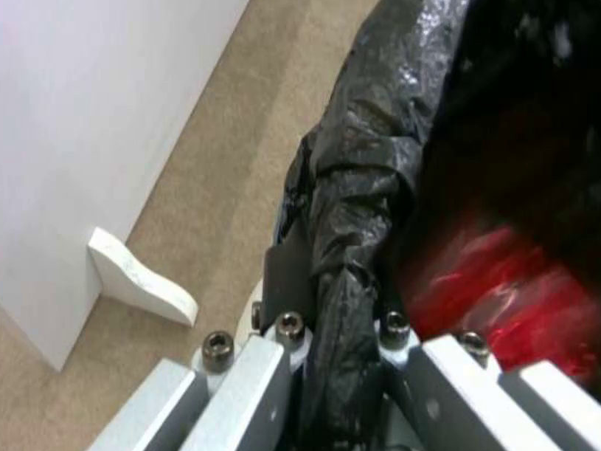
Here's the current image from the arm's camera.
> How far away from the viewer does the spot at (260, 103) sit? (Unit: mm) Use a full sentence.
Seen from the camera, the spot at (260, 103) lies at a depth of 773 millimeters.
> Who is nearer to the camera, the spot at (53, 86) or the spot at (175, 122)? Use a full sentence.
The spot at (53, 86) and the spot at (175, 122) differ in depth, and the closer of them is the spot at (53, 86).
> Checking: how far is the spot at (83, 336) from my camera right now? (Unit: mm) Use a full sentence.
The spot at (83, 336) has a depth from the camera of 493 millimeters.
> Depth reading at the spot at (221, 83)? (Unit: mm) Use a full sentence.
From where the picture was taken, the spot at (221, 83) is about 775 millimeters away.
> Depth order question: does the spot at (161, 273) come after the spot at (22, 37) going away from the camera? Answer yes or no.
Yes
